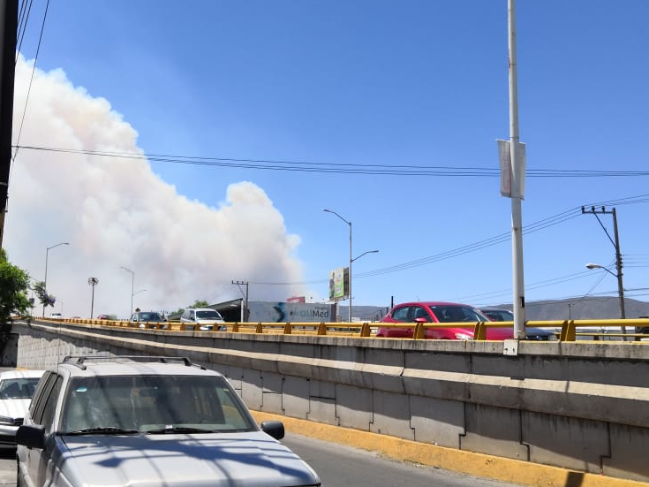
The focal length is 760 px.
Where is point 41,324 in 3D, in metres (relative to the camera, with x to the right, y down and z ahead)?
(-26.35, 7.57, 68.56)

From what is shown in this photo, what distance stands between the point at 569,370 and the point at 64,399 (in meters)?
7.27

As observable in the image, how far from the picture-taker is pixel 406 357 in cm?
1428

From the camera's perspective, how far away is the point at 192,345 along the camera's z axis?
28.6m

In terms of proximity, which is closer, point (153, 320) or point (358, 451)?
point (358, 451)

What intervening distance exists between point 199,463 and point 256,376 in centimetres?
1697

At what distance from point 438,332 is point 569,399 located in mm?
5876

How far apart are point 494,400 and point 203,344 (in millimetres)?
16941

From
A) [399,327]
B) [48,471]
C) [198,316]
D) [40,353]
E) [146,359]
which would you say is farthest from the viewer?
[40,353]

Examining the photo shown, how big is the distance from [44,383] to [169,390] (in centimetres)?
175

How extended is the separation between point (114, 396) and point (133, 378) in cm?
24

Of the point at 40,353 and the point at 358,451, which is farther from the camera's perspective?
the point at 40,353

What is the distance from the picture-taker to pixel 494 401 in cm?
1179

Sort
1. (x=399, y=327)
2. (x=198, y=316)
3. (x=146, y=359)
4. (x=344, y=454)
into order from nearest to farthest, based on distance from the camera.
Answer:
(x=146, y=359) → (x=344, y=454) → (x=399, y=327) → (x=198, y=316)

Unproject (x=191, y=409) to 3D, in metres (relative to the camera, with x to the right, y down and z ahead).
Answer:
(-1.03, 1.29, 5.81)

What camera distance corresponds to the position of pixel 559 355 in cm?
1078

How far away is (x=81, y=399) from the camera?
5598mm

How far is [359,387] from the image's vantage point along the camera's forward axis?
1576 centimetres

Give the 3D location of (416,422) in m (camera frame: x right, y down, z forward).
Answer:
(1.63, 3.19, 13.73)

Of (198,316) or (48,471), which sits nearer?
(48,471)

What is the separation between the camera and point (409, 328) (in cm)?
1637

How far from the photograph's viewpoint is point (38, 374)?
50.6 ft

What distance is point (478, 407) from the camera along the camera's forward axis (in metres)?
12.2
